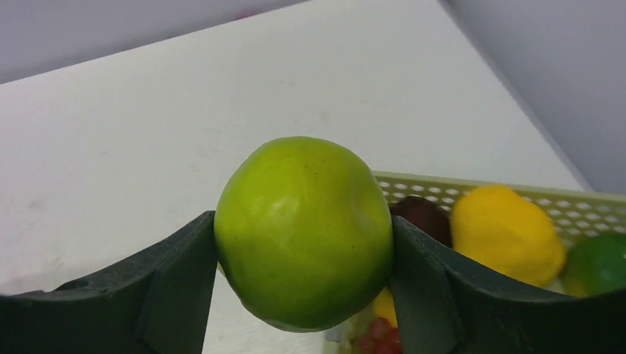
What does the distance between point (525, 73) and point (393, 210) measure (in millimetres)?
313

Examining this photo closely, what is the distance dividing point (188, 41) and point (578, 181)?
22.57 inches

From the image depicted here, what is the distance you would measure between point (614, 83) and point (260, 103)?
1.311 feet

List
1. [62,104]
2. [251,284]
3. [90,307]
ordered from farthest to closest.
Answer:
[62,104]
[251,284]
[90,307]

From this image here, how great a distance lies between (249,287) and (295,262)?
2.1 centimetres

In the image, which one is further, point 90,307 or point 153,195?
point 153,195

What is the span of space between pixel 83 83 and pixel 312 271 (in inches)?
23.31

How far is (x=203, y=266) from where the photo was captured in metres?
0.12

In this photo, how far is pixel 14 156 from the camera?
479 millimetres

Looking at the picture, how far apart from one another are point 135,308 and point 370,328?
26.0 cm

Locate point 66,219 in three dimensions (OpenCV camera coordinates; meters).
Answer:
(-0.302, 0.052, 0.419)

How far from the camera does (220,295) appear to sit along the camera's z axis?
0.35m

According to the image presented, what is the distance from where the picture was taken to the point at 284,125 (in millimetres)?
455

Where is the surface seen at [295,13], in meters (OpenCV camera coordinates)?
(-0.029, -0.269, 0.572)

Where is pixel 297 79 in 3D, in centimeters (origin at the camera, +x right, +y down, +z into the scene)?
(-2.2, -13.9, 49.6)

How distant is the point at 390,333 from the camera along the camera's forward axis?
284mm

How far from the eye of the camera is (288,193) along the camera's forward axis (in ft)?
0.36

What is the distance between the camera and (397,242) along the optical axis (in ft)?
0.42

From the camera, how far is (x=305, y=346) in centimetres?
32.1

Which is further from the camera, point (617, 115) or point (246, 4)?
point (246, 4)

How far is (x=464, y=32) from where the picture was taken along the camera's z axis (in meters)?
0.51

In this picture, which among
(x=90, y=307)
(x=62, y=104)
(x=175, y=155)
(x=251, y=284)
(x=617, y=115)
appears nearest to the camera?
(x=90, y=307)

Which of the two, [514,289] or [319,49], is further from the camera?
[319,49]
